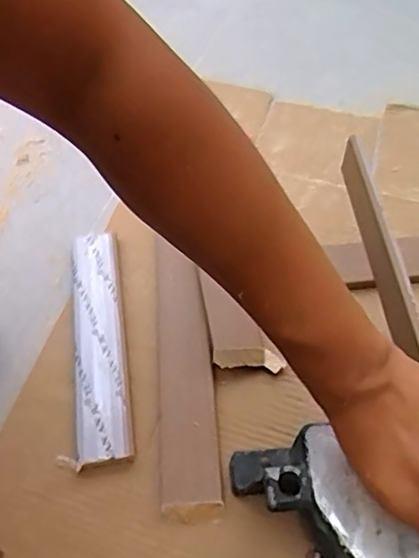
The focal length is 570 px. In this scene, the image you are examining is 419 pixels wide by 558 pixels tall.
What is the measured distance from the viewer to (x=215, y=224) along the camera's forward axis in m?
0.332

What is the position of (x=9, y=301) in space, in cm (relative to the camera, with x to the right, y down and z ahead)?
(-20.5, 2.2, 58.8)

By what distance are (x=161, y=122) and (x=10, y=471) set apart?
342 mm

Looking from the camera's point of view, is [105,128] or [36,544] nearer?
[105,128]

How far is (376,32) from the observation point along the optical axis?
1.133 metres

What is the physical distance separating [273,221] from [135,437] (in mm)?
271

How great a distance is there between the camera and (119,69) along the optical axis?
29.9 centimetres

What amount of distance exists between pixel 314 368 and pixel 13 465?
290mm

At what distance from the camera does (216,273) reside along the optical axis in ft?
1.158

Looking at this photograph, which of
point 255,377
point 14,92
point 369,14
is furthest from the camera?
point 369,14

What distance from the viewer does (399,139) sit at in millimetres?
695

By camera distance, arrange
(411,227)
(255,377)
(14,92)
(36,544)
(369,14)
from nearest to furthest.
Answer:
1. (14,92)
2. (36,544)
3. (255,377)
4. (411,227)
5. (369,14)

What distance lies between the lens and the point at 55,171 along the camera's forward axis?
679 millimetres

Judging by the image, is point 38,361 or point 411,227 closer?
point 38,361

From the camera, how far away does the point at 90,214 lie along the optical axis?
64.2 cm

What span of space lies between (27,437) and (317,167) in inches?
17.01

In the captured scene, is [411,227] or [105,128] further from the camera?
[411,227]

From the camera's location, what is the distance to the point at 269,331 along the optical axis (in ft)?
1.175

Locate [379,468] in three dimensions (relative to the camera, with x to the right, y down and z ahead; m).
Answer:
(0.101, 0.112, 0.361)

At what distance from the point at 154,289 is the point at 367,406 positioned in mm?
293

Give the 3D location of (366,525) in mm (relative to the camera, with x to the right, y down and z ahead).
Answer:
(104, 162, 403)

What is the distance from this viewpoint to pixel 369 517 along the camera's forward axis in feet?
1.329

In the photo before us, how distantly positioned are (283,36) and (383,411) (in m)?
1.157
